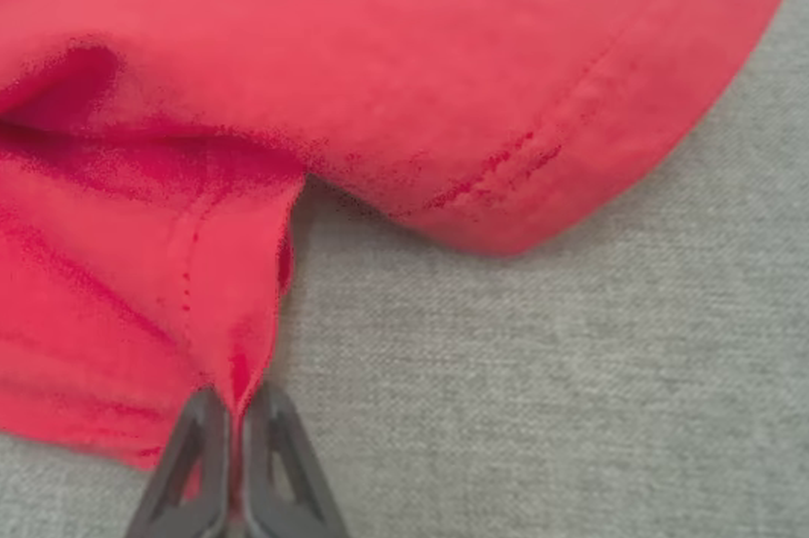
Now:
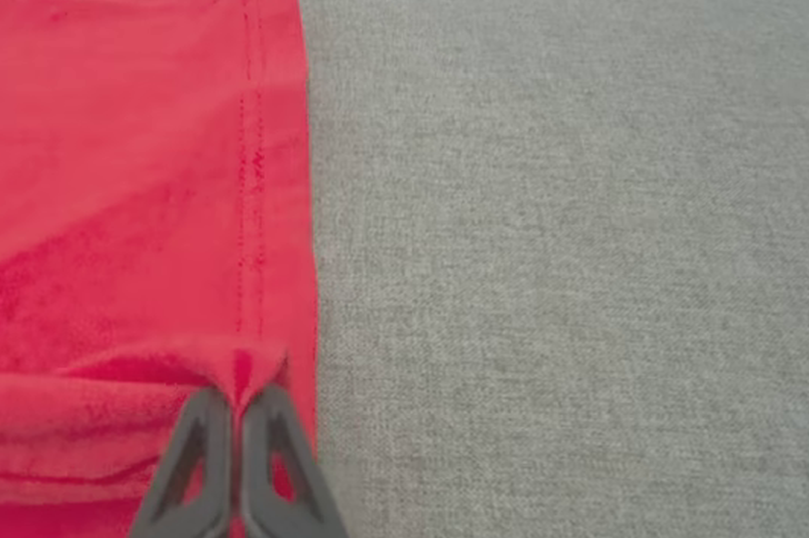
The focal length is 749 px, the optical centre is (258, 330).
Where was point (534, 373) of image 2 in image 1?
out of view
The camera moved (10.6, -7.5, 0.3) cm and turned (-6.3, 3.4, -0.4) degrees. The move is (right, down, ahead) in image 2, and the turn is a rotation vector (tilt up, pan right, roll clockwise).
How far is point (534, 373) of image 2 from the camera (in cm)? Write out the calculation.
In image 1: out of view, so can't triangulate
Estimated depth ≈ 14.9 cm
